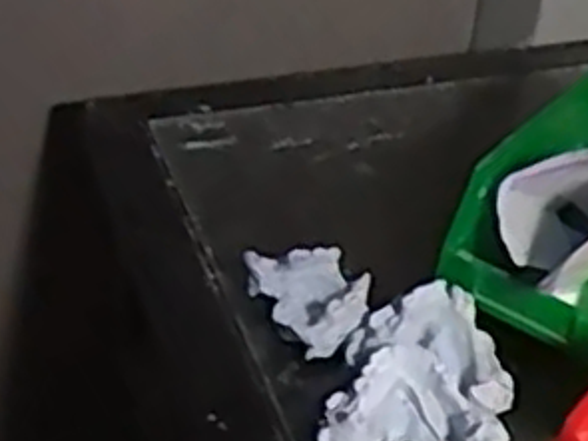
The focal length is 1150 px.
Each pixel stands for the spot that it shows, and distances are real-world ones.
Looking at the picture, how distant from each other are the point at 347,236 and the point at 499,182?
0.143 metres

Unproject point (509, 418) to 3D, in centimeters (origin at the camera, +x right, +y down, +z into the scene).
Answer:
(10.0, 9.2, 55.2)

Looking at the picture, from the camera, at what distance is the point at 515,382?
57.0cm

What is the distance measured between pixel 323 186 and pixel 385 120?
76mm

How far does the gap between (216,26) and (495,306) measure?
0.387 metres

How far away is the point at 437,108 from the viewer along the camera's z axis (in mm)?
787

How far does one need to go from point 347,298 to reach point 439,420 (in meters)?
0.078

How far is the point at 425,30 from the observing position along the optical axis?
974 mm

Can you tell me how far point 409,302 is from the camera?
0.586 metres

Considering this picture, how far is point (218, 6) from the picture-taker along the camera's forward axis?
0.866 metres

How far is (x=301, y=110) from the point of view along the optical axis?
0.763 m

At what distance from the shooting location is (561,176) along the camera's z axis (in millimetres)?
576

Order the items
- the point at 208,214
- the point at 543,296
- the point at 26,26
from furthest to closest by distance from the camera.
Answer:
the point at 26,26 → the point at 208,214 → the point at 543,296

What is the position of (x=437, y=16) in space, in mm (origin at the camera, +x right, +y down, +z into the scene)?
(116, -167, 972)

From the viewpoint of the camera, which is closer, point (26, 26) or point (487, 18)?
point (26, 26)

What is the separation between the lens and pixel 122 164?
75.7 cm

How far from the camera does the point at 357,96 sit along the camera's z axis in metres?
0.784

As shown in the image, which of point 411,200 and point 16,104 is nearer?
point 411,200

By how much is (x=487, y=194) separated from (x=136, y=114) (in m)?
0.269

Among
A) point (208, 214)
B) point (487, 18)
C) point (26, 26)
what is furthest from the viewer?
point (487, 18)

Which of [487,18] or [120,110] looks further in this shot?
[487,18]

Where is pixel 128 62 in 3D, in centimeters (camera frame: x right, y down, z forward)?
(-12.4, -11.9, 86.5)

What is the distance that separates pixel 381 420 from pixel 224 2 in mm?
422
